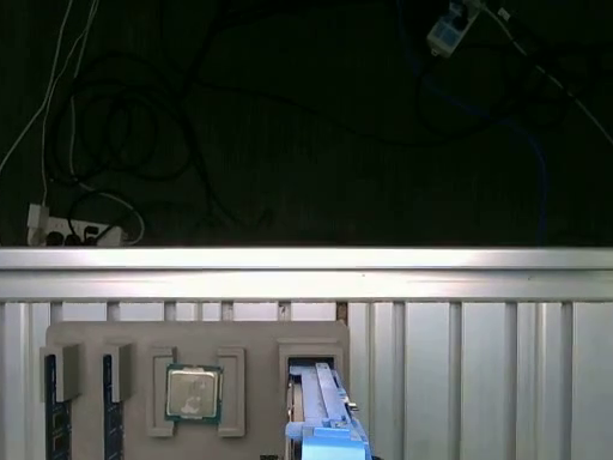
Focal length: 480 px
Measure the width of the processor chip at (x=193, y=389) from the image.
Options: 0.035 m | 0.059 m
0.035 m
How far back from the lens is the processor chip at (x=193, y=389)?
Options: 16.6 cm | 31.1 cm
31.1 cm
